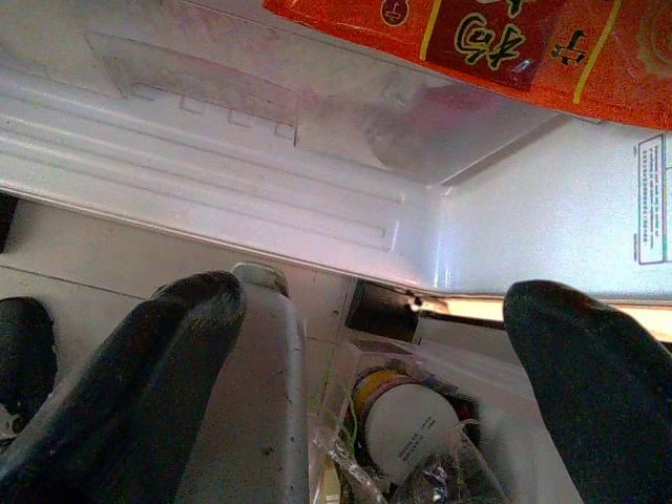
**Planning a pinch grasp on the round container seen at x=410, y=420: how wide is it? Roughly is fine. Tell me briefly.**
Approximately 9 centimeters.

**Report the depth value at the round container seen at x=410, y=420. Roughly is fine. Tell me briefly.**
Roughly 42 centimeters from the viewpoint.

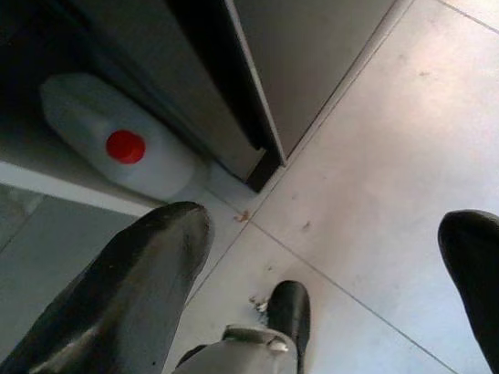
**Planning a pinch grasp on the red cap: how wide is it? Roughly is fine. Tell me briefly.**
Approximately 5 centimeters.

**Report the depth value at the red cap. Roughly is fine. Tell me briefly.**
Roughly 47 centimeters from the viewpoint.

